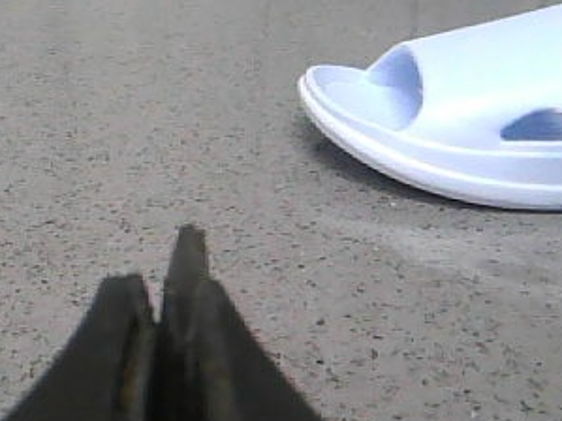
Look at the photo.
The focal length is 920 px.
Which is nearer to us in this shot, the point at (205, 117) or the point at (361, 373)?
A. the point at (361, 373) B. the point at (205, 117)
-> A
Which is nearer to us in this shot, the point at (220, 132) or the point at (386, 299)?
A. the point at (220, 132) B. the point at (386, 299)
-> B
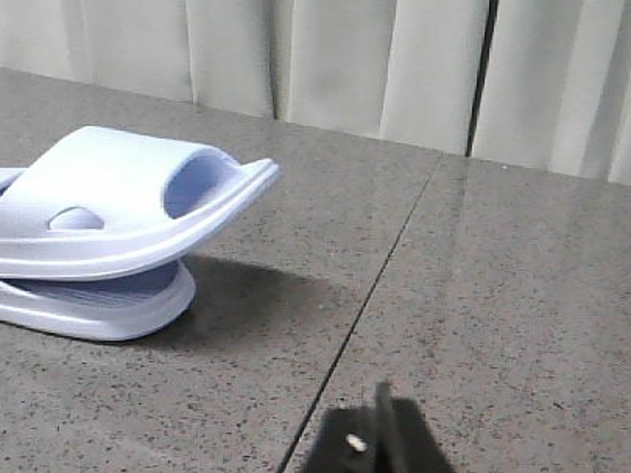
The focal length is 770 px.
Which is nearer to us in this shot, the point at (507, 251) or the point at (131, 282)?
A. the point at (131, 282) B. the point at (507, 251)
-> A
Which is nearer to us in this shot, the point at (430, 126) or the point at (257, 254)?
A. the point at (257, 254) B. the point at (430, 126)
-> A
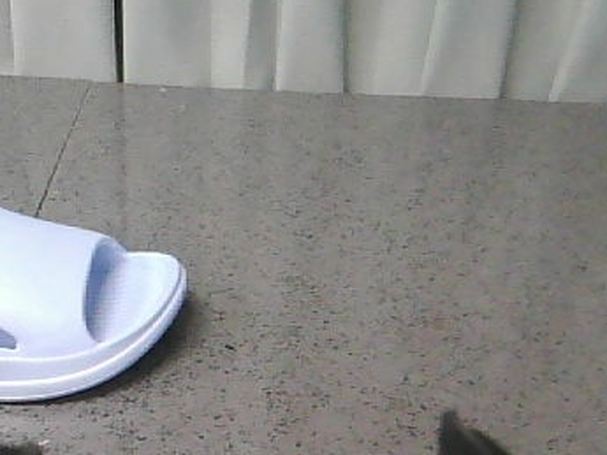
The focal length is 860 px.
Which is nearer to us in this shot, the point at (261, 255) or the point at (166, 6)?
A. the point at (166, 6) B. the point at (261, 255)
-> B
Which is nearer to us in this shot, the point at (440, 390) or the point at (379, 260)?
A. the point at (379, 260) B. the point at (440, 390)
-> B
